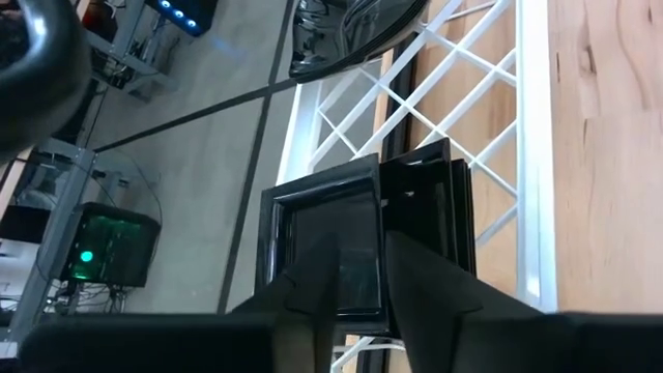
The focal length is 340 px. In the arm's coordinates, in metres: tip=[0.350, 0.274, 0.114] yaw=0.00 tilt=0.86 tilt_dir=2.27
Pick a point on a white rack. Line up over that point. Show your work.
White rack: pixel (305, 150)
Spot straight below the gripper: (370, 249)
Offset right in the image: about -0.071 m
Offset up in the image: about 0.067 m
Image right, in the arm's axes = (cos(yaw), sin(yaw)) = (cos(0.00), sin(0.00)) = (1.000, 0.000)
Image up, in the arm's axes = (-sin(yaw), cos(yaw)) = (0.000, 1.000)
Move = offset right * image right + offset up * image up = -0.071 * (1.000, 0.000) + 0.067 * (0.000, 1.000) = (-0.071, 0.067) m
New position = tip + move = (0.350, 0.274) + (-0.071, 0.067) = (0.279, 0.341) m
Length of the move = sqrt((-0.071)^2 + 0.067^2) = 0.098 m
Lined up before the move (within 0.02 m)? 0.098 >= 0.02, so no
